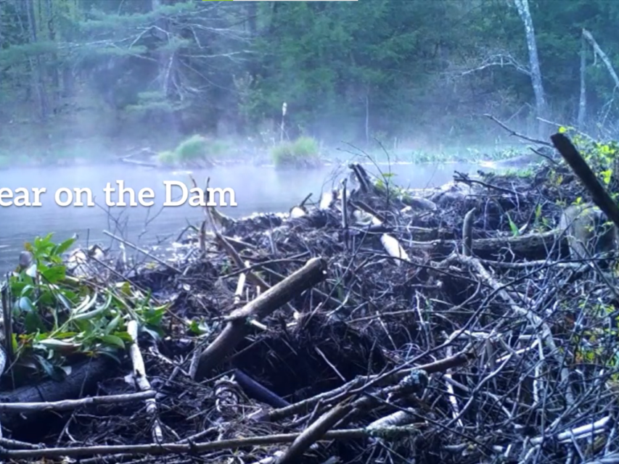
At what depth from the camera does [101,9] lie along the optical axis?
7377mm

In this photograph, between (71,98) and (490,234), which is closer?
(490,234)

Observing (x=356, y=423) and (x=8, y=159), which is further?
(x=8, y=159)

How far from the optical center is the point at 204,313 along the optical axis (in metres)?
3.33

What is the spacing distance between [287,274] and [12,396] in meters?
1.59

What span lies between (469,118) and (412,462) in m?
6.87

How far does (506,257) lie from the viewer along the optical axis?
373 centimetres

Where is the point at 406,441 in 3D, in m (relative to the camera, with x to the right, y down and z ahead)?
(0.24, 0.52, 1.82)

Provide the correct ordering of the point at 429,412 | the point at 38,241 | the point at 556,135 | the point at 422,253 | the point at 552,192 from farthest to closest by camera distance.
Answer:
1. the point at 552,192
2. the point at 422,253
3. the point at 38,241
4. the point at 429,412
5. the point at 556,135

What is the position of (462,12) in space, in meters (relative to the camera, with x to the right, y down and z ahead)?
(1.65, -2.37, 7.95)

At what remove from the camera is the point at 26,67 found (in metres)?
7.13

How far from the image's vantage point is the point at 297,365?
2.81 meters

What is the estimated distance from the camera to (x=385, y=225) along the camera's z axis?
162 inches

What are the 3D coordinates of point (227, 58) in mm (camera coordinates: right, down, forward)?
(-891, -1888, 7900)

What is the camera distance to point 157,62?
25.0ft

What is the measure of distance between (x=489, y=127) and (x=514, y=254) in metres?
4.76

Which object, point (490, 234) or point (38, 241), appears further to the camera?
point (490, 234)

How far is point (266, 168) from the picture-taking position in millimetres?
8268

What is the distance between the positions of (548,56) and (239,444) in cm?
716

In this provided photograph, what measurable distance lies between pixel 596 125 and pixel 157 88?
14.2 feet

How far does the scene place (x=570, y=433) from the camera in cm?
161

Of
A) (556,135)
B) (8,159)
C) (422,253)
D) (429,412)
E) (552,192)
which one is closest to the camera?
(556,135)

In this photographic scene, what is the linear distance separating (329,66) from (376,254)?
207 inches
